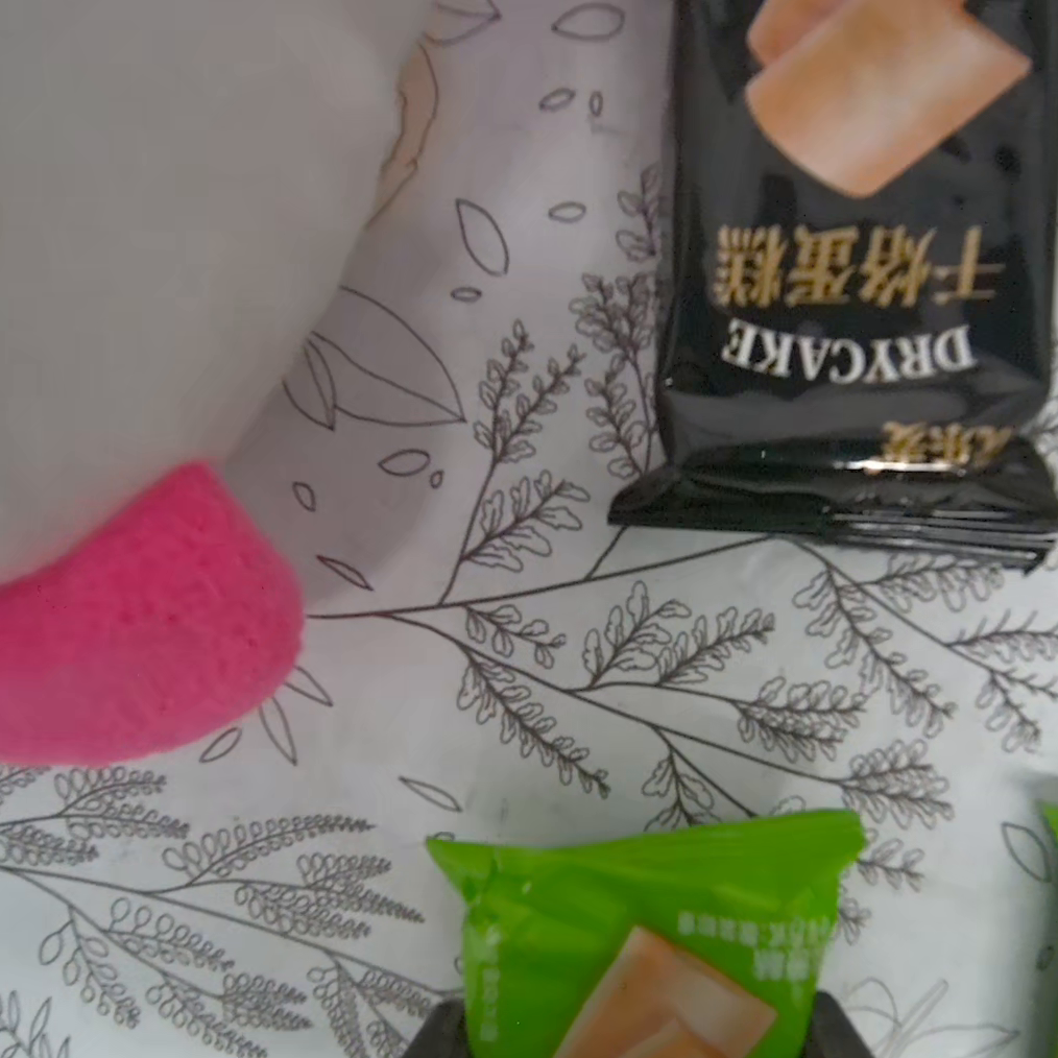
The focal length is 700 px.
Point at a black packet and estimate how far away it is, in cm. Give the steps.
Location: (856, 333)
Opposite edges: (668, 241), (1053, 283)
Size in the image = sqrt((1053 - 668)^2 + (283 - 241)^2) = 387 px
Real size ≈ 4.3 cm
Distance from the camera = focal length * real size / size in the image = 700 * 4.3 / 387 = 7.8 cm
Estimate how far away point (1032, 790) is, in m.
0.10
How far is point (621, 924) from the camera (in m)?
0.08
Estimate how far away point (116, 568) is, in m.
0.06
